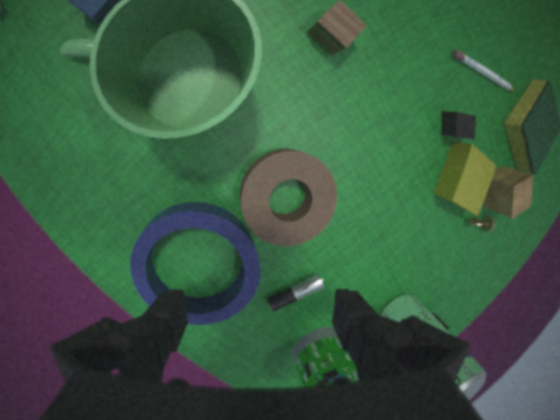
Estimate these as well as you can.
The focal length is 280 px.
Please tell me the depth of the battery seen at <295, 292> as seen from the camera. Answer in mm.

230 mm

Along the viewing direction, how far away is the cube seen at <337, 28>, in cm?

15.7 cm

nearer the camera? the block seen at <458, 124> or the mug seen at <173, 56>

The mug

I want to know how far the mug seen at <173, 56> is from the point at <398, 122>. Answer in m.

0.186 m

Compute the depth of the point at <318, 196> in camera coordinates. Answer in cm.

20.0 cm

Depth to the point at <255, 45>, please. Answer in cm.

10.8 cm

